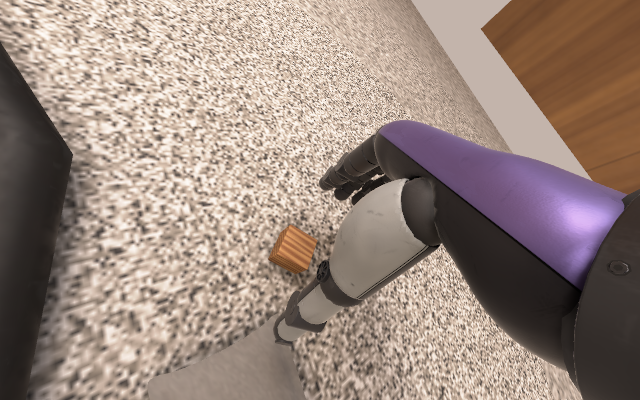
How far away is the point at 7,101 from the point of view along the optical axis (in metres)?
0.212

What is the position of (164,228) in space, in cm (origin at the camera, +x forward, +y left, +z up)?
(28.8, 19.5, -3.6)

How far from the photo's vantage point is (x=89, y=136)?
0.287 meters

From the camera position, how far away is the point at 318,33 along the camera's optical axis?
722 millimetres

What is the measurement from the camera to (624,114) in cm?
280.8

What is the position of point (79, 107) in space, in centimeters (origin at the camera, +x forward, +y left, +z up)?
(29.5, 30.8, 11.8)

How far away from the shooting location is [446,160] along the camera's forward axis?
0.116 metres

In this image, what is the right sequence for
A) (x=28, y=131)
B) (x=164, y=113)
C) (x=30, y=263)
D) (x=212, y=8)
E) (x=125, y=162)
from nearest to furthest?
(x=30, y=263), (x=28, y=131), (x=125, y=162), (x=164, y=113), (x=212, y=8)

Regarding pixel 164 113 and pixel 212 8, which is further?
pixel 212 8

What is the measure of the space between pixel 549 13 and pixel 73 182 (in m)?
5.138

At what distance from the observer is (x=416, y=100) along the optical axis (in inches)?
36.37

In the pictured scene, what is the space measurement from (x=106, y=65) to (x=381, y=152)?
42.2 cm

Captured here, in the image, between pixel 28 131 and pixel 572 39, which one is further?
pixel 572 39

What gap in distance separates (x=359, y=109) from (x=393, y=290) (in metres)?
0.486

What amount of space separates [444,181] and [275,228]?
0.965 feet

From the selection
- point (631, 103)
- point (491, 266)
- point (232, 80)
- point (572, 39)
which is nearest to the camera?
point (491, 266)

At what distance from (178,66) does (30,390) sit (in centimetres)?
44.1

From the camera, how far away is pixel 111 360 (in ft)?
0.724

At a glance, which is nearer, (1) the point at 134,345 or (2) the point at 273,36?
(1) the point at 134,345

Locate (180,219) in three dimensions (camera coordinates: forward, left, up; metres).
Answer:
(0.302, 0.183, -0.026)

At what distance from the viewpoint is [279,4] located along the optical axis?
2.197 feet

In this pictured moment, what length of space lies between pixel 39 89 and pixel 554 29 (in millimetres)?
5042

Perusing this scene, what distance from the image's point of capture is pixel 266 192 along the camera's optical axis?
38.7 centimetres
